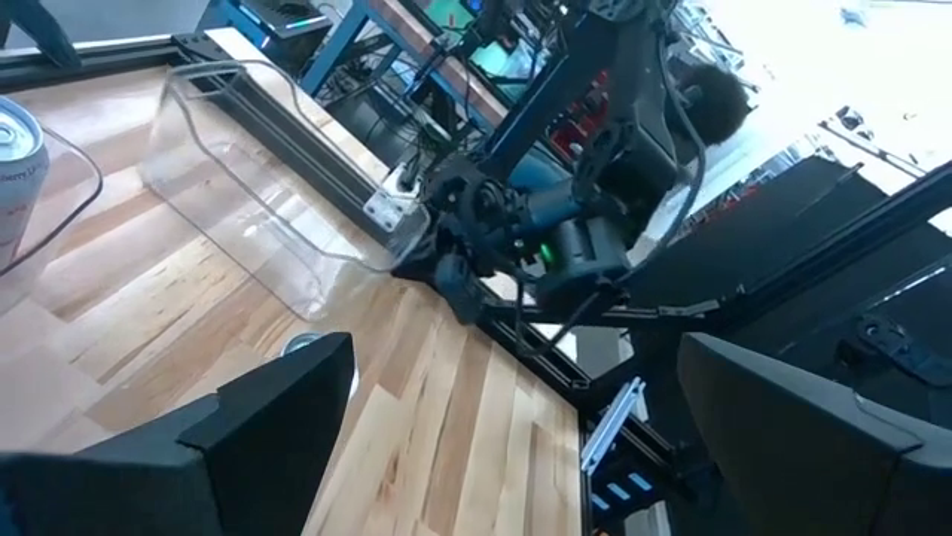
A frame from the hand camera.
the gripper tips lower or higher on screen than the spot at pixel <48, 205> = Lower
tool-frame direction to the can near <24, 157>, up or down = Up
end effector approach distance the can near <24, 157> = 6.3 in
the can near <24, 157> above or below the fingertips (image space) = Above
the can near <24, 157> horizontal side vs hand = Left
